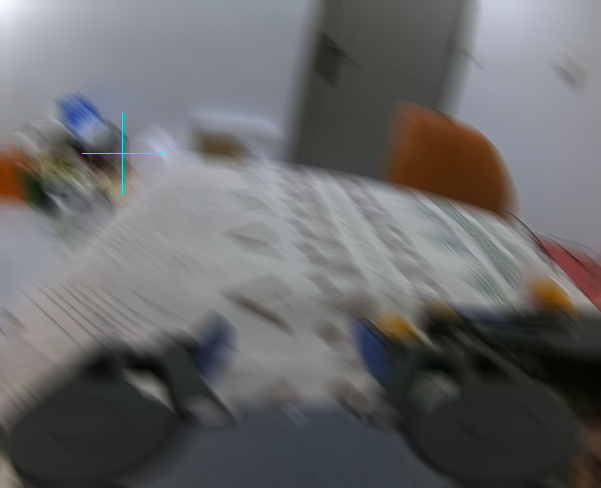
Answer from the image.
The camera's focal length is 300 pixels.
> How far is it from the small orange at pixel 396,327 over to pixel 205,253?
about 165 mm
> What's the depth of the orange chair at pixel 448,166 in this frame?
about 767 mm
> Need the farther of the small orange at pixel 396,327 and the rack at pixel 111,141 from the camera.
the rack
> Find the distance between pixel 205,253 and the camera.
about 245 mm
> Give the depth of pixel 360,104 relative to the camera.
about 1503 mm
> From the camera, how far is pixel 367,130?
about 1589 mm
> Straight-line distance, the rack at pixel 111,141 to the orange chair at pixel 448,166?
about 1627 mm
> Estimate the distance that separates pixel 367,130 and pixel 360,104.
about 162 mm
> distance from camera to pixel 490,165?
about 754 mm
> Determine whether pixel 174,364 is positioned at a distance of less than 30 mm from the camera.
no
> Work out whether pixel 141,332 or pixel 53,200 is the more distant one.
pixel 53,200
